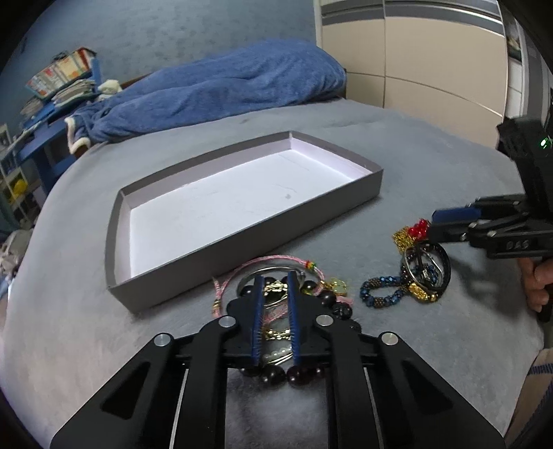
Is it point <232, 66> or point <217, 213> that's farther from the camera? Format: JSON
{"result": "point <232, 66>"}
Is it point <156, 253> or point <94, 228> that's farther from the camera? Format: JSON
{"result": "point <94, 228>"}
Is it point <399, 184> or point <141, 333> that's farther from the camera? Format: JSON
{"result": "point <399, 184>"}
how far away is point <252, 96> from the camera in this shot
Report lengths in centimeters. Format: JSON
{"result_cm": 82.4}
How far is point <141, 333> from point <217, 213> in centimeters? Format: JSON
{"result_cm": 14.9}
